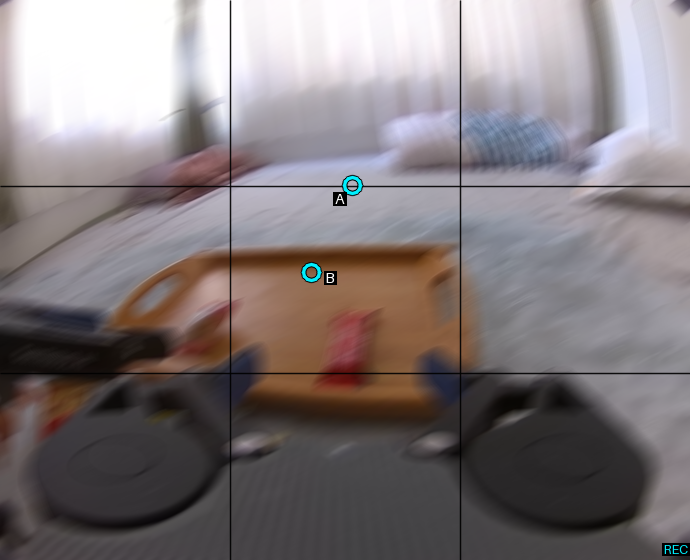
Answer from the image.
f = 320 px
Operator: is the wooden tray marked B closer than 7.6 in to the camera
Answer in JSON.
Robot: {"answer": false}
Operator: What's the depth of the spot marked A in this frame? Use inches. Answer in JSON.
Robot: {"answer_in": 35.8}
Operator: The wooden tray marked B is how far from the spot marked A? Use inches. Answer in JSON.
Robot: {"answer_in": 22.6}
